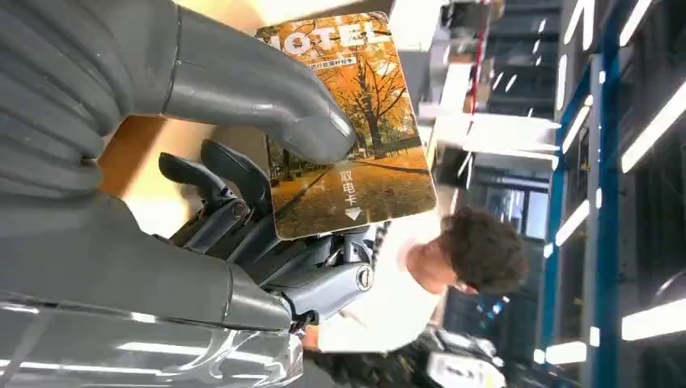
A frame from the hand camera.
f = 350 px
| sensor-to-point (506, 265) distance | 81 cm |
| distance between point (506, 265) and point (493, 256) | 4 cm |
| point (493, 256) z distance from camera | 81 cm |
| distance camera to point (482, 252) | 82 cm |
